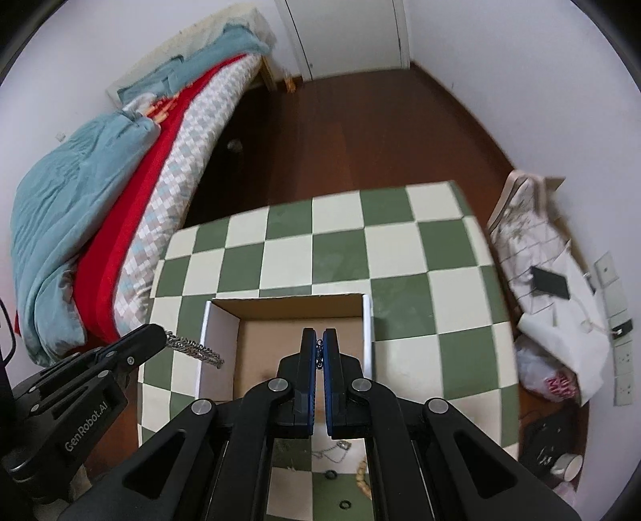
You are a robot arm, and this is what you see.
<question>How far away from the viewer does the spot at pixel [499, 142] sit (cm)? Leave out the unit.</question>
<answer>77.8</answer>
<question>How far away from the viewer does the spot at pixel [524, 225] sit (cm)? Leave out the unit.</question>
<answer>50.0</answer>
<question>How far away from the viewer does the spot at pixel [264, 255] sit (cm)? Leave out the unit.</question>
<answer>35.3</answer>
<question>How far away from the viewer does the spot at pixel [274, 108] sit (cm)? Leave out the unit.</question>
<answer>145.9</answer>
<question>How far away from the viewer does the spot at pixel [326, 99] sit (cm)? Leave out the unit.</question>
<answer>136.0</answer>
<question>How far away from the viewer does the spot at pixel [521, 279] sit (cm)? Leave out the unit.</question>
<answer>47.4</answer>
